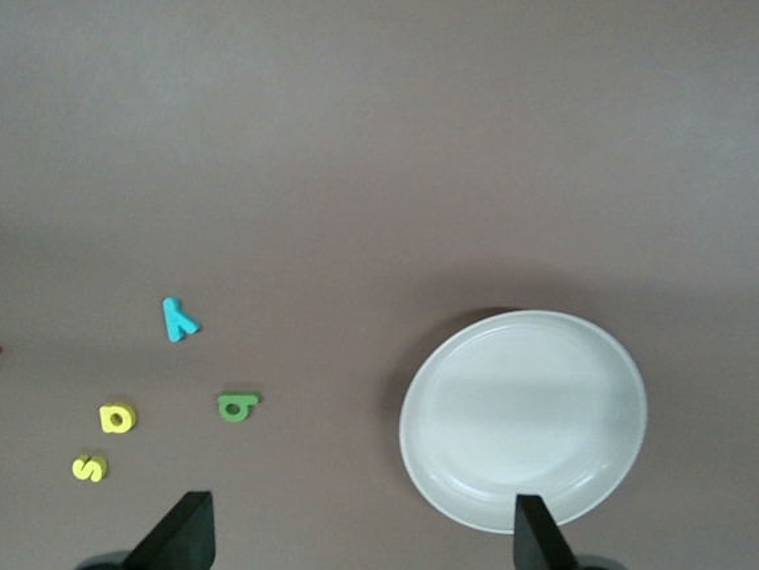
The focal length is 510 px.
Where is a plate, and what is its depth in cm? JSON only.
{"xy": [526, 404], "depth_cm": 42.5}
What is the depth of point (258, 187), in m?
0.380
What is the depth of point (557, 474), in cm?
44.2
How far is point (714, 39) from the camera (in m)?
0.357
